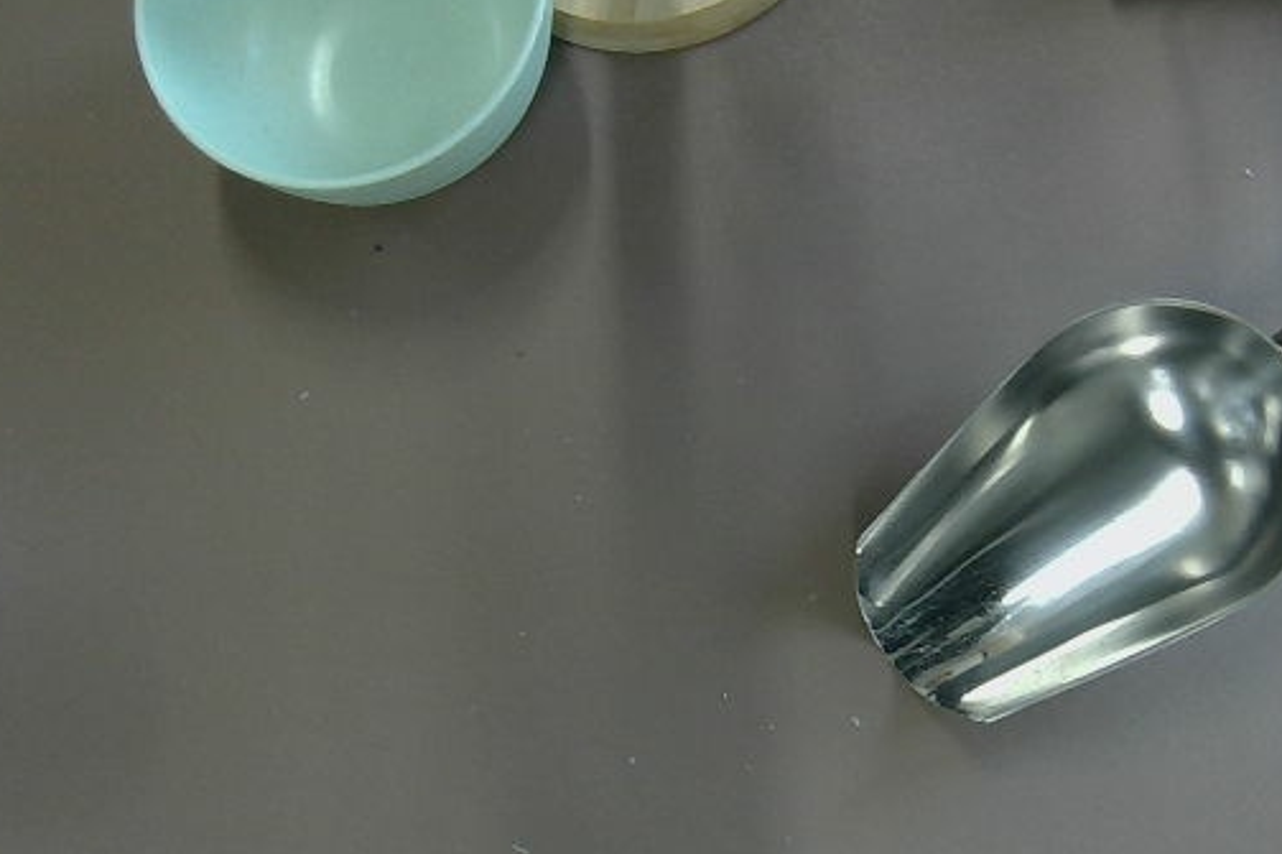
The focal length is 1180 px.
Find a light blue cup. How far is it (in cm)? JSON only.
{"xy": [355, 72], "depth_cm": 41.6}
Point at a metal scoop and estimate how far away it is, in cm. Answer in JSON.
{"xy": [1137, 480], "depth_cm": 36.1}
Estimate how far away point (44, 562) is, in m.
0.414
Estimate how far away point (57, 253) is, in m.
0.427
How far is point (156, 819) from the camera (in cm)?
40.1
